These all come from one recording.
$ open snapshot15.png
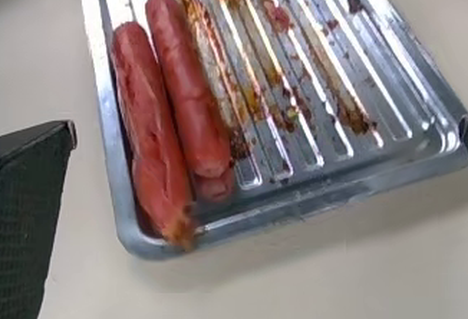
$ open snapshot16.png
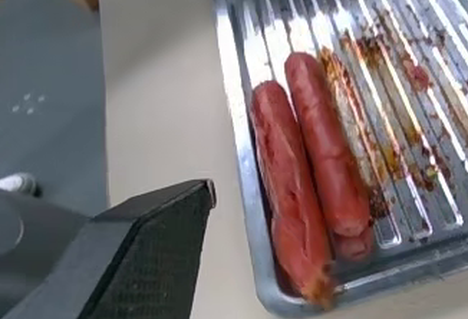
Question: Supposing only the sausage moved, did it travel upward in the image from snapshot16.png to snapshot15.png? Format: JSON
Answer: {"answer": "yes"}

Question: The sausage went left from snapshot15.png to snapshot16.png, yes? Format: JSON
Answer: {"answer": "no"}

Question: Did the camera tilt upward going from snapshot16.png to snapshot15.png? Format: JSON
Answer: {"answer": "no"}

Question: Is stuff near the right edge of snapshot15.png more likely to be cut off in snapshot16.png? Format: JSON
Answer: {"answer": "yes"}

